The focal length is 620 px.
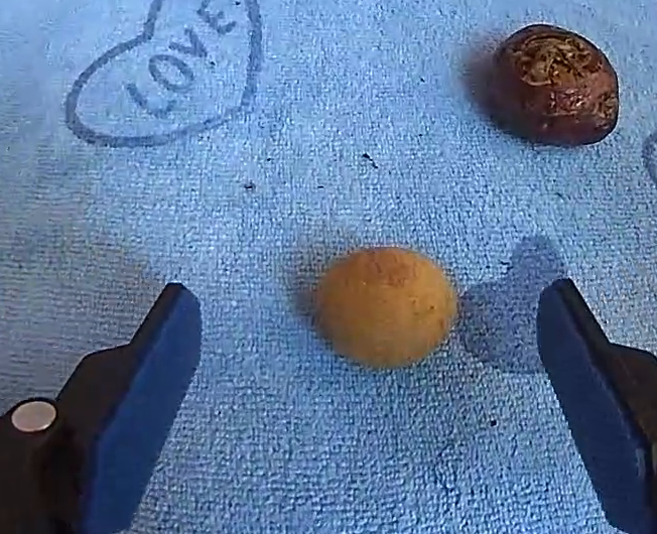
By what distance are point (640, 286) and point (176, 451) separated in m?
0.120

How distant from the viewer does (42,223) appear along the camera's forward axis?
152mm

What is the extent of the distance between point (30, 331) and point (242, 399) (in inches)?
2.12

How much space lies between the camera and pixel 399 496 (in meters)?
0.125

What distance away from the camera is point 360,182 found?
163mm

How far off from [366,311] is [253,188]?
0.174 feet

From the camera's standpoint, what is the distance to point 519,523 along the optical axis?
0.122 m

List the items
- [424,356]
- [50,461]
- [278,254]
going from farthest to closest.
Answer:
1. [278,254]
2. [424,356]
3. [50,461]

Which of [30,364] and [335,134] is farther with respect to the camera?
[335,134]

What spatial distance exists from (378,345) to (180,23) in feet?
0.415

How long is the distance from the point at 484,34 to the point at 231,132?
0.297 feet

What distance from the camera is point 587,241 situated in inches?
6.12

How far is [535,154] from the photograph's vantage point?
169 mm

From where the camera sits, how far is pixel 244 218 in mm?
156

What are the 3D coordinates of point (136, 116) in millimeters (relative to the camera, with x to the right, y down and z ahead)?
(-56, -42, 170)

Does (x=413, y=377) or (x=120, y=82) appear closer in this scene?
(x=413, y=377)

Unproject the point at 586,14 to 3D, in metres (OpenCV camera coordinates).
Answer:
(0.094, -0.089, 0.197)

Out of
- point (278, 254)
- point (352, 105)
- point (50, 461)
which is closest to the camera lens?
point (50, 461)

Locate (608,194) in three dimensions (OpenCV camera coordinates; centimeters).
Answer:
(7.9, -1.8, 16.2)

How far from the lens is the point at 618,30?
0.194 metres

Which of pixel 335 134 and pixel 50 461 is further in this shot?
pixel 335 134

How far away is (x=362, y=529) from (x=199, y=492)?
0.112 feet

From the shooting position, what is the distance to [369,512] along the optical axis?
0.124m
